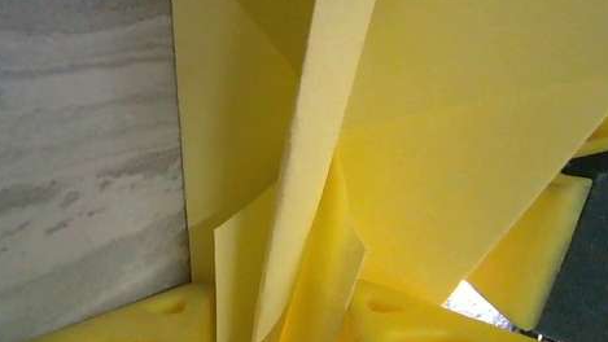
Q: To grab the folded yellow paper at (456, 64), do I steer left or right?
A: right
